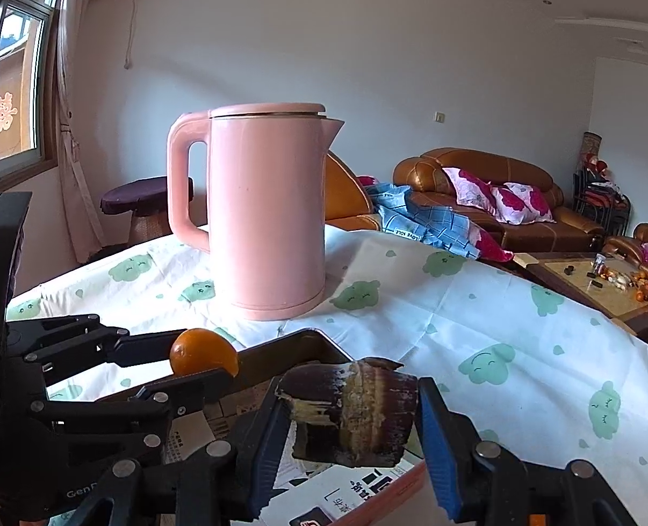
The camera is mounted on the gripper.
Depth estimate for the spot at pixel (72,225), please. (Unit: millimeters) 1709 millimeters
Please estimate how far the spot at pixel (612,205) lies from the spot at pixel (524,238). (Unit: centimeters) 181.4 centimeters
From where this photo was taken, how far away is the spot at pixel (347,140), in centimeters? 246.5 centimeters
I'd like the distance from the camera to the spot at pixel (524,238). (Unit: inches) 81.4 inches
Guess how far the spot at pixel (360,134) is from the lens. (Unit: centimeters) 247.5 centimeters
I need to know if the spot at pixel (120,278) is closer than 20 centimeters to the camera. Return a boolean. false
